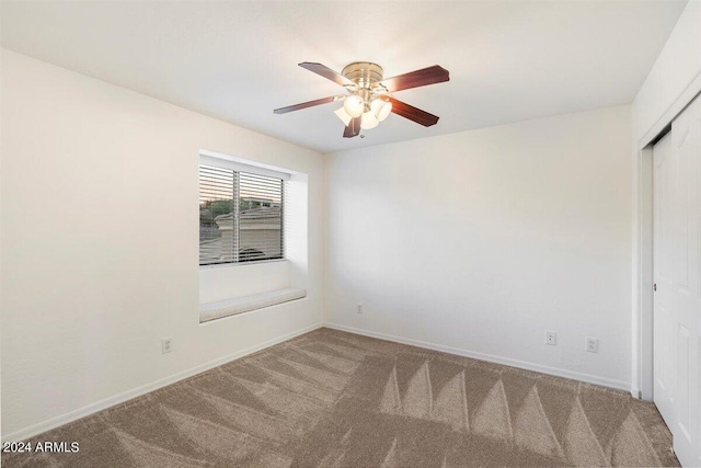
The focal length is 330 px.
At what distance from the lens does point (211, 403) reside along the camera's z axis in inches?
98.0

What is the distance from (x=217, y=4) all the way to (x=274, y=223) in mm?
3052

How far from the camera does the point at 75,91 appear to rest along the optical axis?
7.50ft

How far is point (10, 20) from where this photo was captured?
1724 millimetres

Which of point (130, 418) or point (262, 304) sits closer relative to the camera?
point (130, 418)

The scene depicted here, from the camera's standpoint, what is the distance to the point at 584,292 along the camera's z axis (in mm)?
2922

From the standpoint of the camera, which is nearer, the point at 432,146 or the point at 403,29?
the point at 403,29

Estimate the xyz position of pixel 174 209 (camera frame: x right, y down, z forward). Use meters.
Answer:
(-1.51, -0.21, 2.88)

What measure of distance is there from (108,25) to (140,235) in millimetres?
1466

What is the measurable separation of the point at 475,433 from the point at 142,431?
84.4 inches

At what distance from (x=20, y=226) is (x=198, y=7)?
1.73 metres

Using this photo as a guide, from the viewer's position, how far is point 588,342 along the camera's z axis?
2.90 meters

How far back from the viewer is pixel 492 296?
11.0 feet

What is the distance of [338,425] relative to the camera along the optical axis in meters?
2.22

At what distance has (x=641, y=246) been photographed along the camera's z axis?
2.53 meters

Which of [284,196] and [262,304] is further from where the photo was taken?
[284,196]

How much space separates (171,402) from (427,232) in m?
2.82

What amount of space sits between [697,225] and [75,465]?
3.49m

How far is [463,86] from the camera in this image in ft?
7.95

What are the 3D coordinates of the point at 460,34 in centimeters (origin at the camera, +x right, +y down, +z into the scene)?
(59, -107, 179)

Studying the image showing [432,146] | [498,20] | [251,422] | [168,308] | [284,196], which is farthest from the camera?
[284,196]

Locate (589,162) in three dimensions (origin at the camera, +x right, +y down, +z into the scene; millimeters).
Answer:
(2067, -615, 2891)

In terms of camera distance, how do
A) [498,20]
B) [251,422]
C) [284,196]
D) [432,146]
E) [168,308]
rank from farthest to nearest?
[284,196] → [432,146] → [168,308] → [251,422] → [498,20]
